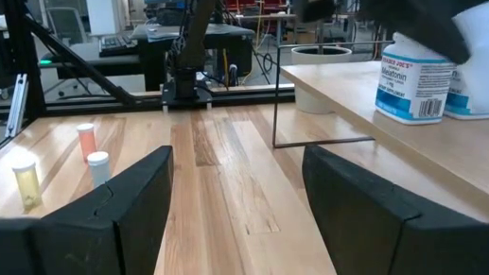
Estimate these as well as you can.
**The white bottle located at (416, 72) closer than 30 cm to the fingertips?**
yes

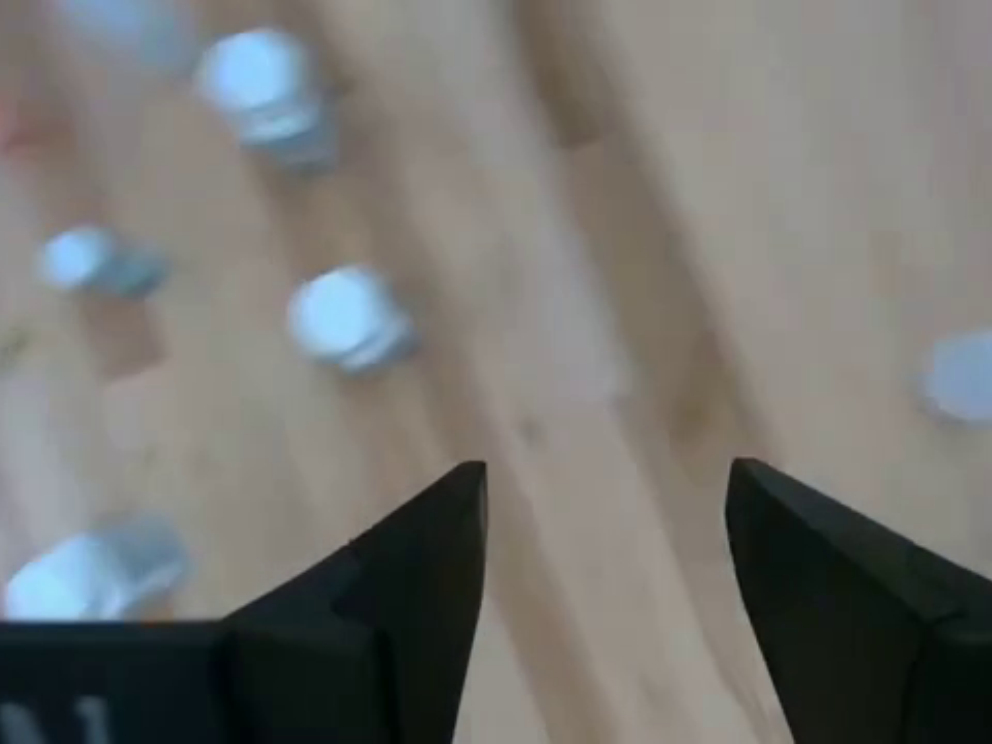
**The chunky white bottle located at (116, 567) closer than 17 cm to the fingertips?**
no

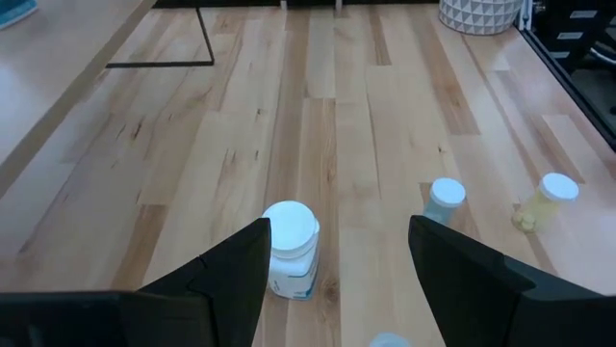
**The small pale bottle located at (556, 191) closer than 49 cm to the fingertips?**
yes

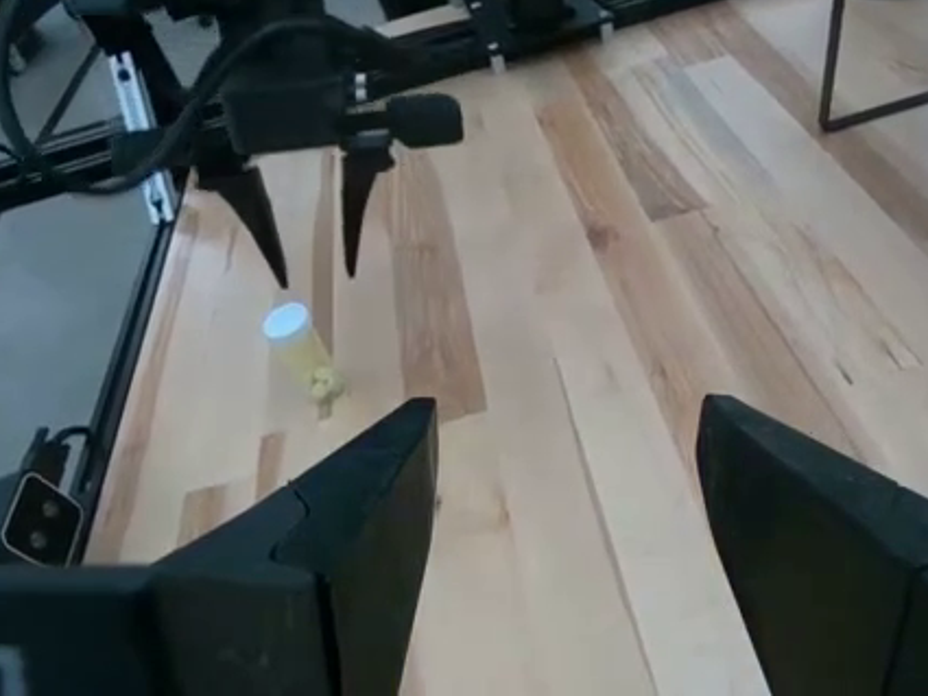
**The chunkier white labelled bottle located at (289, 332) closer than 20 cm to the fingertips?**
no

